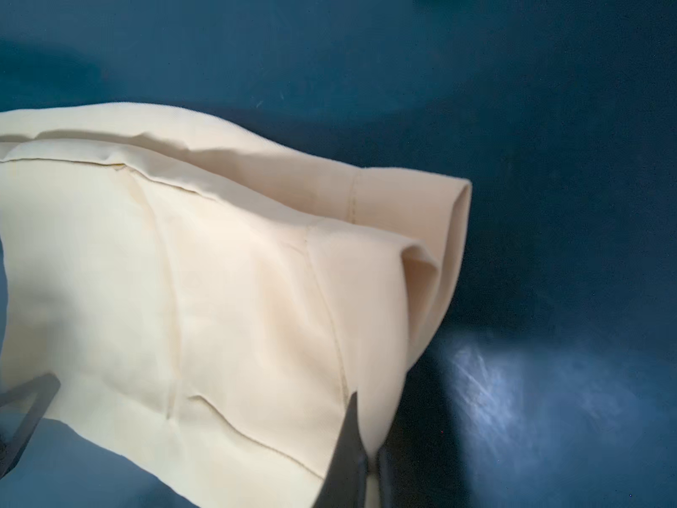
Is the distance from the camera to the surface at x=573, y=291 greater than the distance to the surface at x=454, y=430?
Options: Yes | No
No
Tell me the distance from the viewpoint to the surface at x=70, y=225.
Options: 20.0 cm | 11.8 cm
20.0 cm
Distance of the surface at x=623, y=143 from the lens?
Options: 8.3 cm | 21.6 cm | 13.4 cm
8.3 cm
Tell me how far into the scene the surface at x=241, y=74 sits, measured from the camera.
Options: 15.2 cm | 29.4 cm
15.2 cm
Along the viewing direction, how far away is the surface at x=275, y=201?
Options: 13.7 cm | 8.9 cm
13.7 cm
